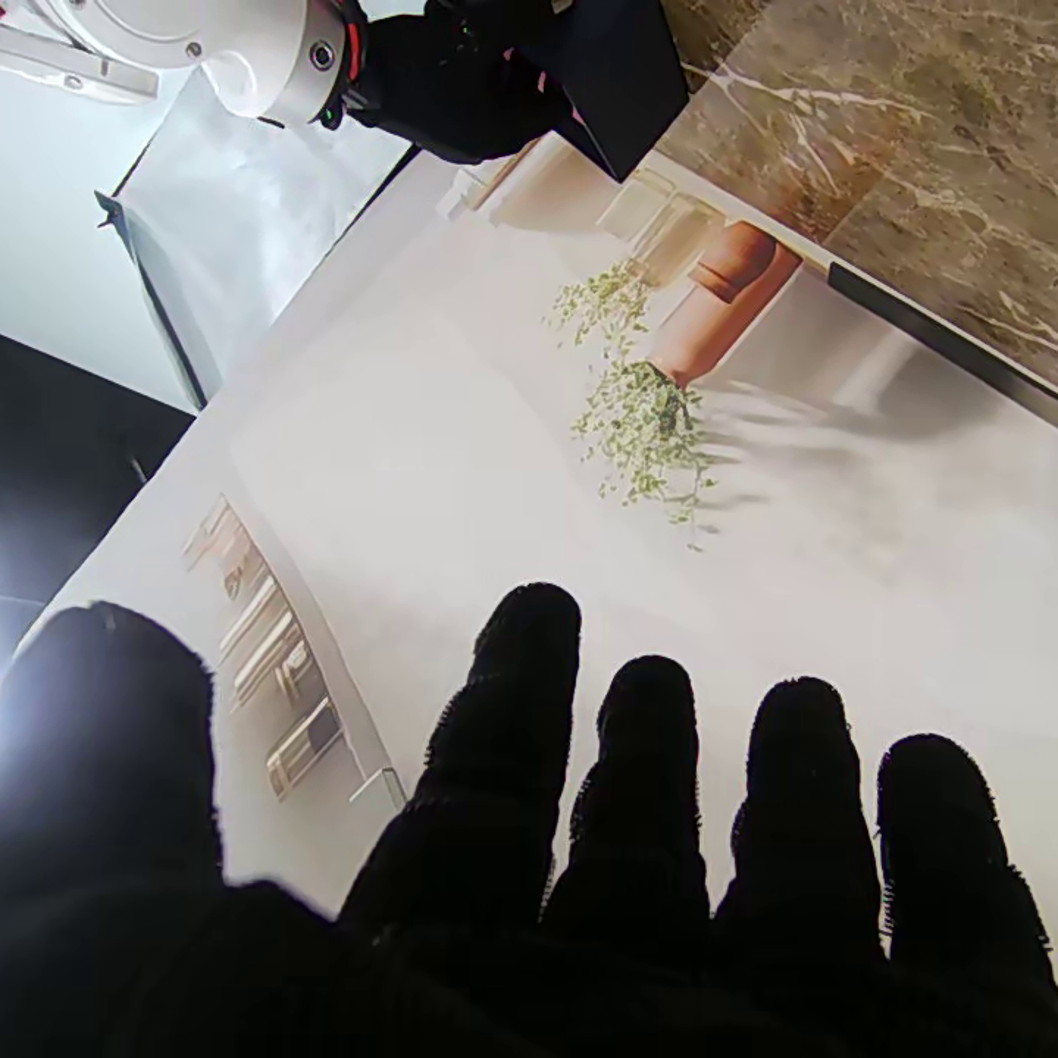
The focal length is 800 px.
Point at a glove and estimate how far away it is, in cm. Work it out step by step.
Pixel: (443, 90)
Edge pixels: (363, 47), (550, 129)
Apparent size = √((550 − 363)² + (129 − 47)²) = 204 px
Actual size ≈ 11.9 cm
Distance = focal length × actual size / apparent size = 800 × 11.9 / 204 = 46.7 cm
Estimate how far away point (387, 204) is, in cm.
118.3
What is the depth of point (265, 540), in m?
1.110
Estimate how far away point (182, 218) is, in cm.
231.6
